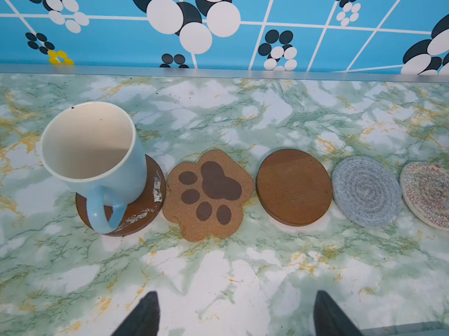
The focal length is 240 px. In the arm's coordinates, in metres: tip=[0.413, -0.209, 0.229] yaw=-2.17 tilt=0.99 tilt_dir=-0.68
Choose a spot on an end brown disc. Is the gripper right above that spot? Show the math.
End brown disc: pixel (141, 212)
Spot straight below the gripper: (207, 311)
Gap right in the image ≈ -0.091 m
Gap up in the image ≈ 0.105 m
Image right, in the arm's axes = (cos(yaw), sin(yaw)) = (cos(-2.17), sin(-2.17)) = (-0.564, -0.826)
Image up, in the arm's axes = (-sin(yaw), cos(yaw)) = (0.826, -0.564)
Move = gap right × image right + gap up × image up = -0.091 × (-0.564, -0.826) + 0.105 × (0.826, -0.564) = (0.138, 0.016) m
New position = tip + move = (0.413, -0.209) + (0.138, 0.016) = (0.551, -0.193) m
Length of the move = √(0.138² + 0.016²) = 0.139 m
Lined up (within 0.02 m)? 0.139 ≥ 0.02, so no
